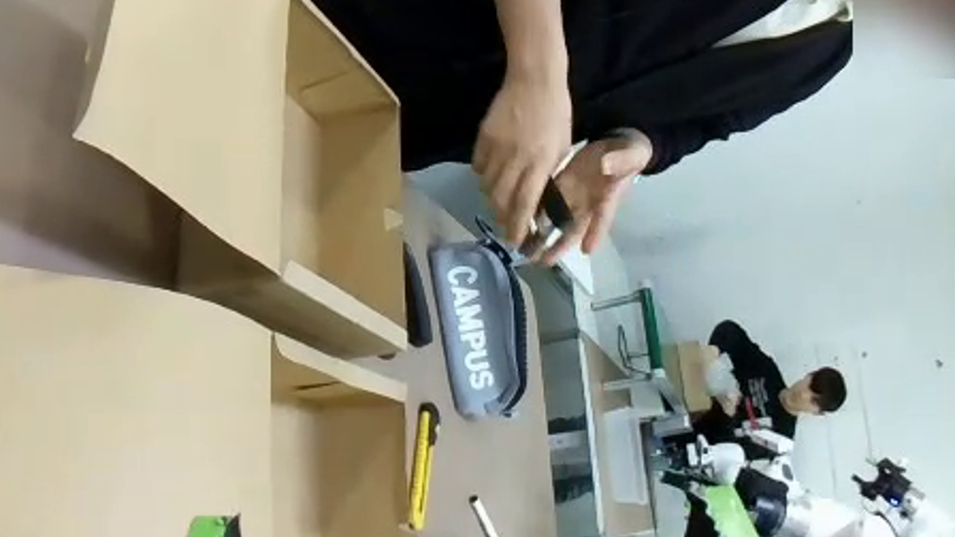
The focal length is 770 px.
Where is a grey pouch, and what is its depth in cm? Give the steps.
Position in the image: (482, 312)
Edge pixels: (470, 242), (499, 414)
Apparent span = √((499 − 470)² + (414 − 242)²) = 174 px
Real span ≈ 21.6 cm
Distance from the camera = focal length × real span / apparent span = 770 × 21.6 / 174 = 95.6 cm
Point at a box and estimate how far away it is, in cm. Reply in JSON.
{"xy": [227, 92], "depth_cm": 42.1}
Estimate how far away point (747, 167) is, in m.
3.08
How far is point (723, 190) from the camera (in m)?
3.23
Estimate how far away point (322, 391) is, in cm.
56.5
